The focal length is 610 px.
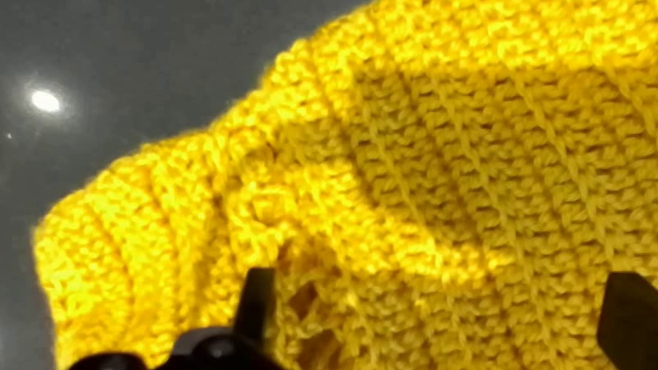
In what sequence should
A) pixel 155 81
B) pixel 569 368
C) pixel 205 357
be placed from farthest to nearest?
pixel 155 81 → pixel 569 368 → pixel 205 357

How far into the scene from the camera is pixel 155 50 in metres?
0.26

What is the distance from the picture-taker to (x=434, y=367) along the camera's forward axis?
0.18 m

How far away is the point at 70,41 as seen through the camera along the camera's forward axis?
270 mm

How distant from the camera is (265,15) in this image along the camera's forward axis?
0.25m

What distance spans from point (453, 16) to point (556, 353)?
11.1 centimetres

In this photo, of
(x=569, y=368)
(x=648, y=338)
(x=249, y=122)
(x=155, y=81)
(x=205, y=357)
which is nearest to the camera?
(x=205, y=357)

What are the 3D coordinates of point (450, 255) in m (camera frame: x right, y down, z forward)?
(0.038, 0.022, 0.187)

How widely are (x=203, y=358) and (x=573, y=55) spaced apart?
148mm

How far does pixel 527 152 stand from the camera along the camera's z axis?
0.19m

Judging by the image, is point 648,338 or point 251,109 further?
point 251,109

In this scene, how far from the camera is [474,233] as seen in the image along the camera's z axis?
18.7cm

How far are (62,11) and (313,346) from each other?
0.624 ft

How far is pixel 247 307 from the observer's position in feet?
0.43

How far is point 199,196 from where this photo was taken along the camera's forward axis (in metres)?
0.21

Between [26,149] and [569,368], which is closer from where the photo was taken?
[569,368]

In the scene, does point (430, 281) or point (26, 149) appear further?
point (26, 149)

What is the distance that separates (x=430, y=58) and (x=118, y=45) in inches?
5.47

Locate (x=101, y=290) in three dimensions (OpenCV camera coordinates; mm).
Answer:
(-81, 38, 214)

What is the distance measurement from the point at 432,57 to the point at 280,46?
71 millimetres

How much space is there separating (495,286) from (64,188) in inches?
7.14

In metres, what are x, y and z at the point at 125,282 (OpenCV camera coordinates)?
(-0.072, 0.035, 0.214)

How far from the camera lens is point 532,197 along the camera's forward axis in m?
0.19
